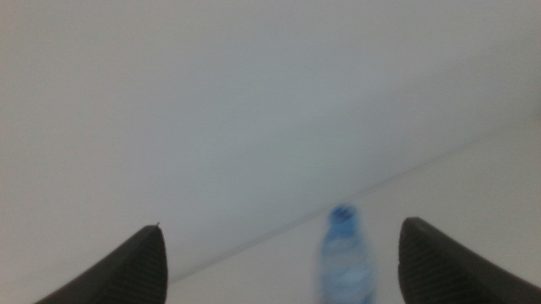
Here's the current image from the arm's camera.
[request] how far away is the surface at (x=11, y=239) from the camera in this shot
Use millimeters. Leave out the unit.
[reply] 468
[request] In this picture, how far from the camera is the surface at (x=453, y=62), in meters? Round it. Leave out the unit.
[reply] 0.65
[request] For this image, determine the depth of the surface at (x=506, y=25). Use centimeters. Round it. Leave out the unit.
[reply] 65
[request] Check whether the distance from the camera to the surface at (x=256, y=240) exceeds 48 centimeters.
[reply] yes
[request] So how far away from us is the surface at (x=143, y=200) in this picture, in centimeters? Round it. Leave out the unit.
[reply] 53
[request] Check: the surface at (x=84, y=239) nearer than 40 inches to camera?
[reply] yes
